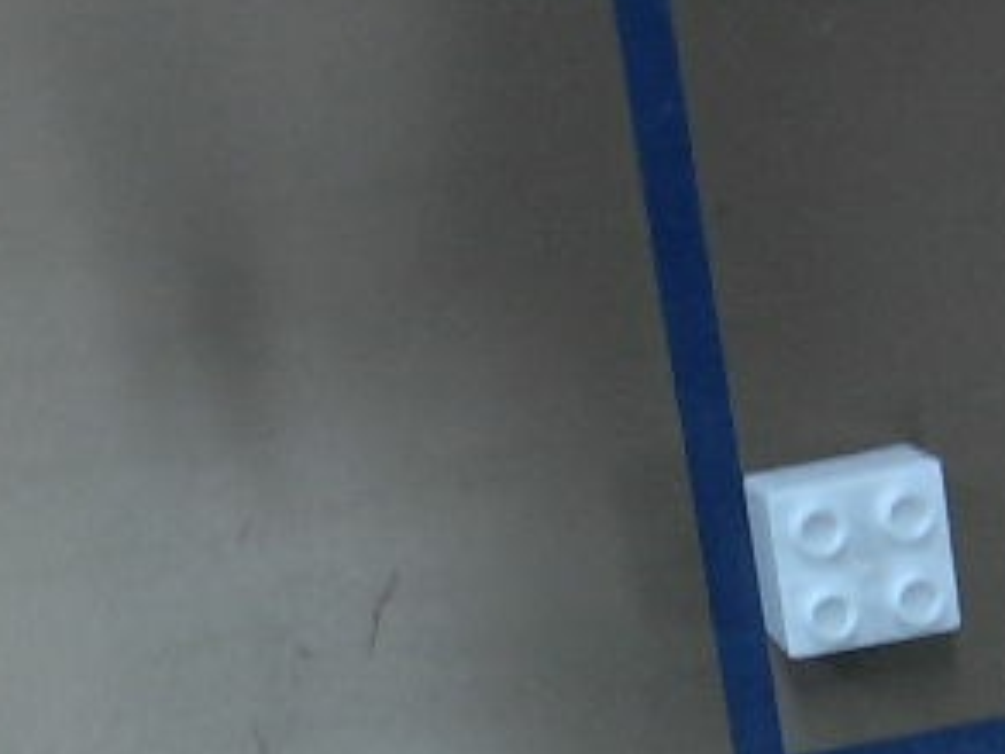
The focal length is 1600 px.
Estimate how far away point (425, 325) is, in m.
0.313
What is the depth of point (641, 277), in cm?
30.8
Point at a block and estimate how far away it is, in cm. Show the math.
Pixel: (848, 528)
Edges: (759, 567), (949, 535)
Size in the image = √((949 − 759)² + (567 − 535)²) = 193 px
True size ≈ 3.4 cm
Depth = focal length × true size / size in the image = 1600 × 3.4 / 193 = 28.2 cm
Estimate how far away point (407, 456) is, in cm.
31.9
